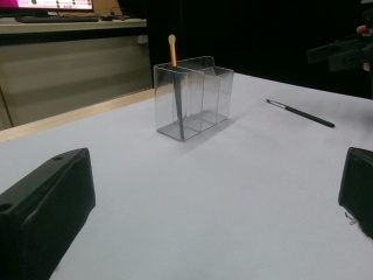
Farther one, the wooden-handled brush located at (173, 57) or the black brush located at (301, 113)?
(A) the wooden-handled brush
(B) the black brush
B
